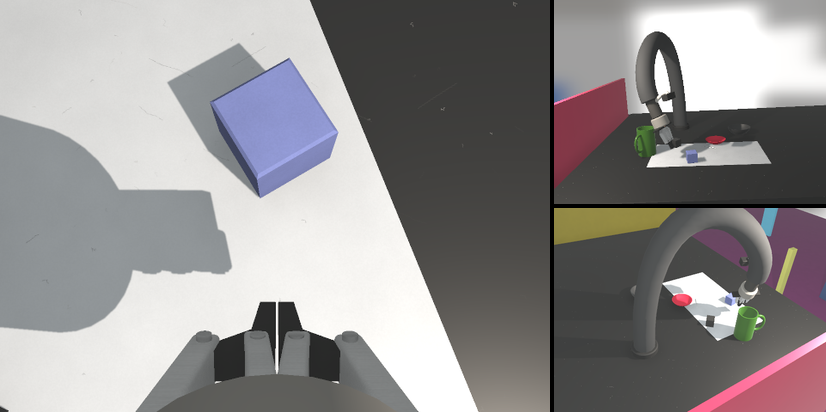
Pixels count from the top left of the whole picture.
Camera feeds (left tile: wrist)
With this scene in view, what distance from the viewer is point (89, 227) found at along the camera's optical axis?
0.742 feet

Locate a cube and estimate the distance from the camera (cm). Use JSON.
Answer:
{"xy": [274, 127], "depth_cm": 19.7}

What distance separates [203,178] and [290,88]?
5.9 cm

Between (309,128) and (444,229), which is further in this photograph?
(444,229)

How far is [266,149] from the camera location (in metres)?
0.195

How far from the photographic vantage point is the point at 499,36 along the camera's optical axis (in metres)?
0.243

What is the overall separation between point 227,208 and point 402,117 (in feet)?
0.296

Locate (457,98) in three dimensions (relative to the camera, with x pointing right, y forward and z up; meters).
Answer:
(0.084, 0.237, 0.050)

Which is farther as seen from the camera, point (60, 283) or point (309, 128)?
point (60, 283)

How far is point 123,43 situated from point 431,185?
0.158 m

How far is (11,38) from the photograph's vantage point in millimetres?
245

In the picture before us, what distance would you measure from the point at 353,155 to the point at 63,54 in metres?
0.144

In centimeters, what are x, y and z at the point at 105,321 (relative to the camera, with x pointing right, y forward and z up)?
(-7.2, 21.8, -4.9)

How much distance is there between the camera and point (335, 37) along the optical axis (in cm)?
24.4

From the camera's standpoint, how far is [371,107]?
23.7 centimetres

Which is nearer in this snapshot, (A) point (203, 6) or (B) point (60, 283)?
(B) point (60, 283)

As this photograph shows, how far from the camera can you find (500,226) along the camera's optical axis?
8.87 inches

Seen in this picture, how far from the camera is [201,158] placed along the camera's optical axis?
0.232 metres
